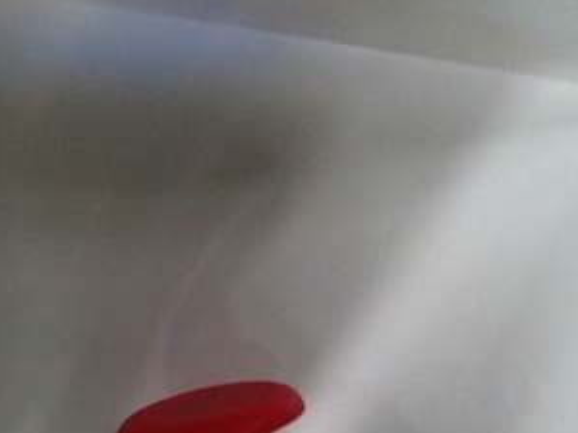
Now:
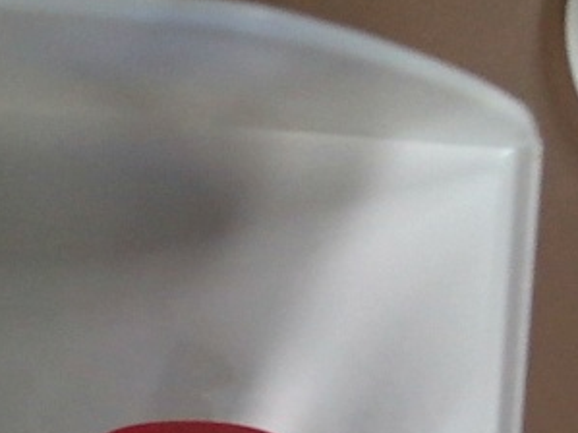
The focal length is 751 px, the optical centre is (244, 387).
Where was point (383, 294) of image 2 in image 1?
[483, 249]
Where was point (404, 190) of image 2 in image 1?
[519, 131]
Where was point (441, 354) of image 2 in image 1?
[543, 323]
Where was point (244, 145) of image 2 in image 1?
[341, 65]
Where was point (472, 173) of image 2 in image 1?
out of view
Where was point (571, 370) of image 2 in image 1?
out of view
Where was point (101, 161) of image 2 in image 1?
[177, 70]
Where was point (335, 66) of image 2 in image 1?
out of view
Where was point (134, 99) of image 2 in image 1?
out of view
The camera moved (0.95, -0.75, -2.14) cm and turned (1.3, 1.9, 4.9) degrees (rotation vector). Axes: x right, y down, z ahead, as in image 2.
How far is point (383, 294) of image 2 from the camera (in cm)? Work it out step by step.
In image 1: (483, 249)
Lens distortion: small
With the camera's turn undone = (483, 249) rotated by (-1.3, -1.9, -4.9) degrees = (443, 249)
Shift in x = 443 - 383 = 60 px
Pixels from centre = 443 - 244 = 199 px
Depth = (focal length · move right - pixels from centre · move ahead) / shift = (751 · 0.95 - 199 · (-2.14)) / 60 = (713.45 - (-425.86)) / 60 = 1139.31 / 60 = 19.0 cm
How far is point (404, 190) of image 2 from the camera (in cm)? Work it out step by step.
In image 1: (519, 131)
Lens distortion: small
With the camera's turn undone = (519, 131) rotated by (-1.3, -1.9, -4.9) degrees = (468, 132)
Shift in x = 468 - 404 = 64 px
Pixels from centre = 468 - 244 = 224 px
Depth = (focal length · move right - pixels from centre · move ahead) / shift = (751 · 0.95 - 224 · (-2.14)) / 64 = (713.45 - (-479.36)) / 64 = 1192.81 / 64 = 18.6 cm
